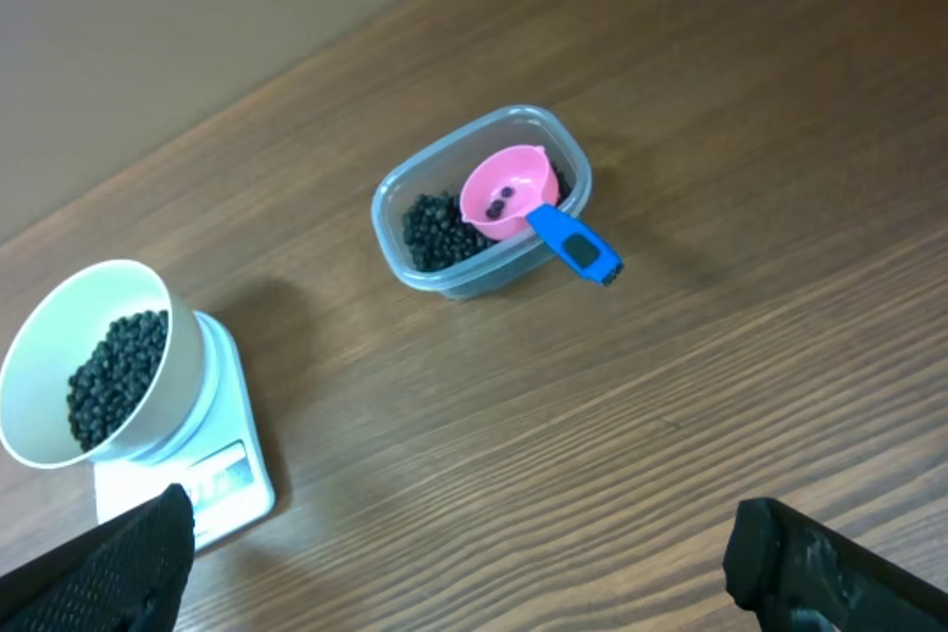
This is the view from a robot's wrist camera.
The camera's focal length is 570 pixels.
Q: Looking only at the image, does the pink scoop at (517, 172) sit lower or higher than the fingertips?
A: higher
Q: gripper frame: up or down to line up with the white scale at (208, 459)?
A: down
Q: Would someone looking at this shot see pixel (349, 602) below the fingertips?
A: yes
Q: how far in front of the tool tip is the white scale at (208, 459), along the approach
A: 297 mm
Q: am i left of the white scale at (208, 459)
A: no
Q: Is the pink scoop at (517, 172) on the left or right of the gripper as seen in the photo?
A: right
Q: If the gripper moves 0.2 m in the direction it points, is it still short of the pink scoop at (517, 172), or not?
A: yes
